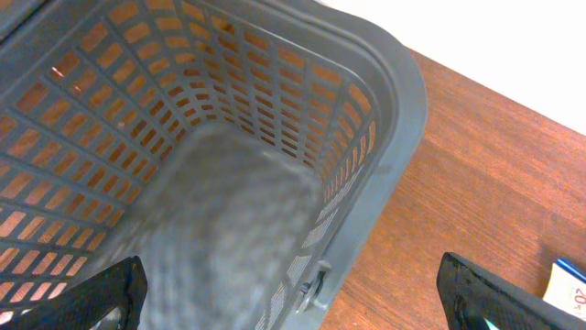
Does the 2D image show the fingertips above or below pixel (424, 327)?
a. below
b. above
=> b
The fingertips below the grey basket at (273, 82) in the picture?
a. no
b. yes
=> b
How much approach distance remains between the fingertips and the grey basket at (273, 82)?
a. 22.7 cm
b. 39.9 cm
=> a
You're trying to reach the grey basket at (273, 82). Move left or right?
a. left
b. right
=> a
